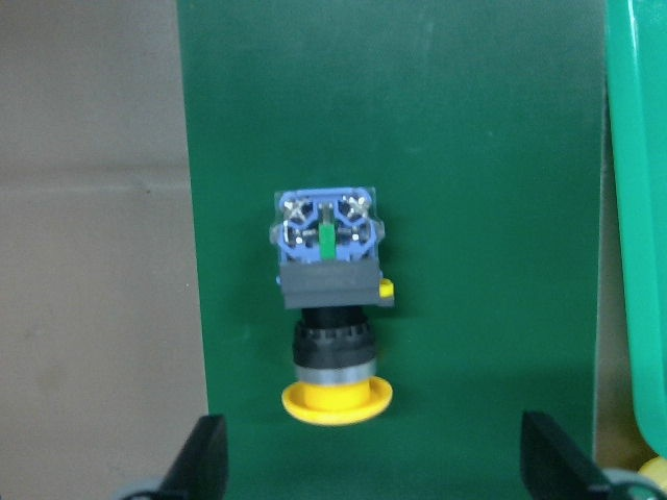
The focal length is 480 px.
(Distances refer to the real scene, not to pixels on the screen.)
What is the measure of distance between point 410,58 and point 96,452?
265 mm

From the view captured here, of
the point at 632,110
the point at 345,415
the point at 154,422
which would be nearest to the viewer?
the point at 345,415

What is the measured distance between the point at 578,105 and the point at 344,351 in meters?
0.12

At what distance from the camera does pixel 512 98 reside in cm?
16.6

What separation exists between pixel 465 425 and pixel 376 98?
126mm

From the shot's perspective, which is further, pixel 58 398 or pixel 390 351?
pixel 58 398

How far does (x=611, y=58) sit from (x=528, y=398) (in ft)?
0.48

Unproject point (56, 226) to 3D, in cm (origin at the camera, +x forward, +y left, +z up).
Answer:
(25.6, 15.0, 1.1)

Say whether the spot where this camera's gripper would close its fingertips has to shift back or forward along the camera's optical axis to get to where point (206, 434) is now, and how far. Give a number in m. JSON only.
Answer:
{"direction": "back", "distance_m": 0.029}

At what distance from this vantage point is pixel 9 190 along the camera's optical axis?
0.25m

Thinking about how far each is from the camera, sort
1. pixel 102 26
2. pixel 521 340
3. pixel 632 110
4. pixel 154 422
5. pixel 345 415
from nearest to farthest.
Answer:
pixel 345 415 < pixel 521 340 < pixel 632 110 < pixel 102 26 < pixel 154 422

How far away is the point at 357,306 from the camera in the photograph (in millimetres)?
162

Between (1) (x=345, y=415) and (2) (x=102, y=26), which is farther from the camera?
(2) (x=102, y=26)

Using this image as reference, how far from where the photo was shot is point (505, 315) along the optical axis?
17.7 centimetres

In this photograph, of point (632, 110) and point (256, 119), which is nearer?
point (256, 119)

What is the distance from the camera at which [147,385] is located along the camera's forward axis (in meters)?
0.27

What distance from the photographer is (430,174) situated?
0.17 meters

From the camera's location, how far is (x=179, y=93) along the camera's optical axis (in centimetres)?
24.3

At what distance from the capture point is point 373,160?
0.17m

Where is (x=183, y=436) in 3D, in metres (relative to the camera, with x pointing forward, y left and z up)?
(0.268, 0.087, -0.106)

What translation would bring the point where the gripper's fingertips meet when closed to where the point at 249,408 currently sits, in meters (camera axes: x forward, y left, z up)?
(0.026, 0.045, -0.002)

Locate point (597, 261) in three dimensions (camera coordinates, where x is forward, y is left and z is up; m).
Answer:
(0.173, -0.093, -0.005)

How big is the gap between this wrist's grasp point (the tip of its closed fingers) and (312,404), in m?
0.02

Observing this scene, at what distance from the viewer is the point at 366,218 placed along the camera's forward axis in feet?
0.52

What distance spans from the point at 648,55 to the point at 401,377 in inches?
7.60

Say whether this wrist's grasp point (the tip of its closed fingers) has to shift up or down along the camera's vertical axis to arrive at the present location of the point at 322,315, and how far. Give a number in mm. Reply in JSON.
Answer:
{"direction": "up", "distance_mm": 38}

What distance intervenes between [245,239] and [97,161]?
124 mm
